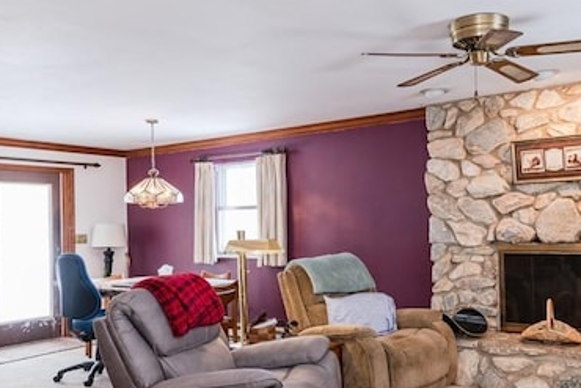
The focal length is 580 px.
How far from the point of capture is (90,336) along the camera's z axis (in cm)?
520

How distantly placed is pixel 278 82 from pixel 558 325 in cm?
277

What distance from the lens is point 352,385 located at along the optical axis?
12.3ft

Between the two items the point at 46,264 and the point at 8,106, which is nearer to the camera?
the point at 8,106

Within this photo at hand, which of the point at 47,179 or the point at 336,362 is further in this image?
the point at 47,179

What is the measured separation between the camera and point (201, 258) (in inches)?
273

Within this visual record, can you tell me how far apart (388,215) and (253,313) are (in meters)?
2.08

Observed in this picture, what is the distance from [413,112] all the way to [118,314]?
10.9ft

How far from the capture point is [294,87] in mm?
4447

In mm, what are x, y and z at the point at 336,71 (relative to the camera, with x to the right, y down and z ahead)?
(323, -827, 3988)

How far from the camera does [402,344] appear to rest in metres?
3.93

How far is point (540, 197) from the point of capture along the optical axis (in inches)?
174

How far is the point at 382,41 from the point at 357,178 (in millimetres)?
2449

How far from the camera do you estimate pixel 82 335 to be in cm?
519

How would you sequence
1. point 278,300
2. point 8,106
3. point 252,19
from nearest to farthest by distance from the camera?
1. point 252,19
2. point 8,106
3. point 278,300

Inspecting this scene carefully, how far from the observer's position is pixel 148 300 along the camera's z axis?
3.11m

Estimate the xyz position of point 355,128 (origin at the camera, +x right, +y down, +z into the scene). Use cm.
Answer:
(65, -65, 572)

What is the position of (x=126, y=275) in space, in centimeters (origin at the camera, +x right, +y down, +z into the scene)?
(-213, 109, 784)

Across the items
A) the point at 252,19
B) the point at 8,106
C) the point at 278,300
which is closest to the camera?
the point at 252,19

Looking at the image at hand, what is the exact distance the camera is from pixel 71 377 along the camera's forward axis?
527 centimetres

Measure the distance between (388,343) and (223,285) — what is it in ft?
6.89

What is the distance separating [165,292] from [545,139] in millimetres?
3068
